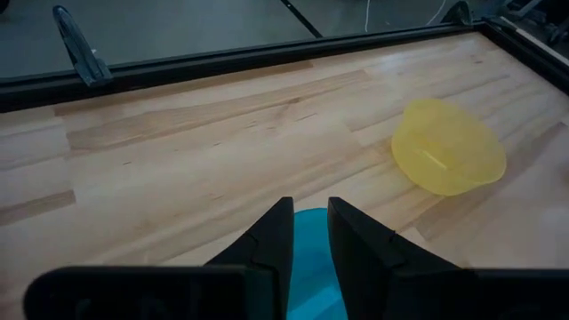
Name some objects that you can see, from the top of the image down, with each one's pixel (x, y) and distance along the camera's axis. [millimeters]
- yellow plastic bowl: [440, 147], 365 mm
- blue plastic bowl: [315, 293], 220 mm

